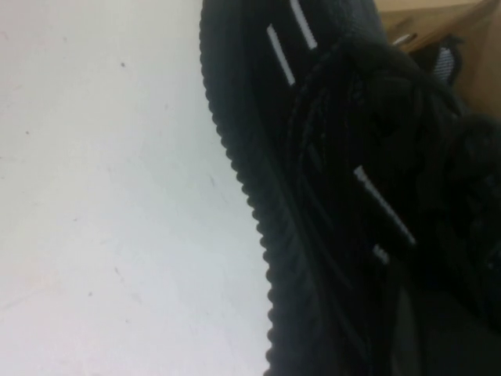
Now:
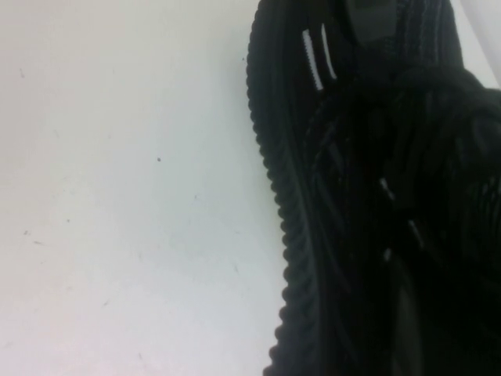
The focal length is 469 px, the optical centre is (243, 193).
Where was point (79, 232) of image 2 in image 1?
[38, 144]
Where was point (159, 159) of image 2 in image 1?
[121, 64]
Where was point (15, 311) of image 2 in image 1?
out of view
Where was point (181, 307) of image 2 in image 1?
[155, 220]
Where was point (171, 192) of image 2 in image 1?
[137, 100]
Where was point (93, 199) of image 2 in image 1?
[51, 108]
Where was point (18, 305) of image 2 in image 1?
out of view
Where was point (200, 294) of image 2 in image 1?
[175, 207]
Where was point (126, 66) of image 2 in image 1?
out of view
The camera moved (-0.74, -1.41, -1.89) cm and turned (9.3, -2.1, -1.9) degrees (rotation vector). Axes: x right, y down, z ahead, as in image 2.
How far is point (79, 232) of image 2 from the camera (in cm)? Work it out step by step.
In image 1: (38, 144)
Lens distortion: small
Corrected for the turn = (38, 144) rotated by (-9.3, 2.1, 1.9) degrees = (60, 214)
Disparity in x = 60 - 79 = -19 px
Pixels from centre = 60 - 243 = -183 px
Depth = (focal length * move right - pixels from centre * move ahead) / disparity = (469 * (-0.74) - (-183) * (-1.89)) / (-19) = (-347.06 - 345.87) / (-19) = -692.93 / (-19) = 36.5 cm
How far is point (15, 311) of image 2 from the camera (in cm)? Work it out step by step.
In image 1: out of view, so can't triangulate
Depth by eye ≈ 33.0 cm
